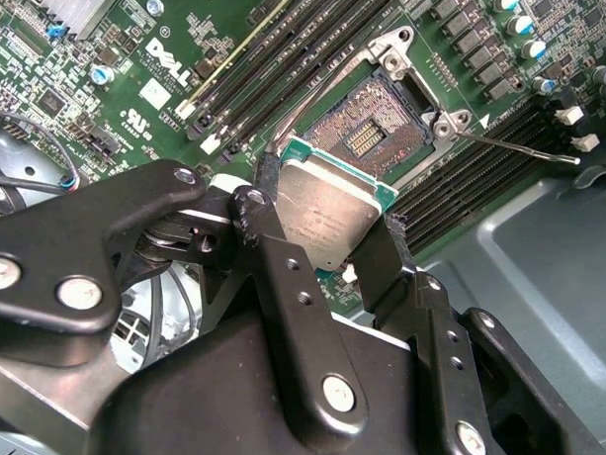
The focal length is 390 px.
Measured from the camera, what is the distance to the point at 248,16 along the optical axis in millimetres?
191

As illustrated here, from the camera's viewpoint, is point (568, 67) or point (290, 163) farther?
point (568, 67)

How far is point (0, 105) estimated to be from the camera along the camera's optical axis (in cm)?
20.8

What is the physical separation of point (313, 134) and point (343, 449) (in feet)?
0.582

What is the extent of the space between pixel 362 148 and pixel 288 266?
150 millimetres

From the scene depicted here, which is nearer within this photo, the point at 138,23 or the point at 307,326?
the point at 307,326

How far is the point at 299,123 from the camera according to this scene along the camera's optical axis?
214 millimetres

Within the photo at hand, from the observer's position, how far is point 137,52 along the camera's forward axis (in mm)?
197

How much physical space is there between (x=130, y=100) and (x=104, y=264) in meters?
0.168

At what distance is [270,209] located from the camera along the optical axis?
111mm

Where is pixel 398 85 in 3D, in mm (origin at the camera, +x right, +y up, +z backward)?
(50, 74, -204)

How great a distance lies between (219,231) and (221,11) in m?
0.135

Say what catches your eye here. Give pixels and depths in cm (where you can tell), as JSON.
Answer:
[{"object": "thin locking lever", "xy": [517, 145]}, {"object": "green motherboard", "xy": [150, 98], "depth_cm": 20.8}, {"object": "cpu", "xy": [328, 214], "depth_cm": 14.5}]

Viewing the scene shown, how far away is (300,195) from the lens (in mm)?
141

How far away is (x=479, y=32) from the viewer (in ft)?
0.637

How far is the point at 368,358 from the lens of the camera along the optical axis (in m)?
0.083

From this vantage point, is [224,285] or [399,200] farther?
[399,200]

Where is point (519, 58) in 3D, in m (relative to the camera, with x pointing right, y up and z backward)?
(0.112, 0.088, -0.202)
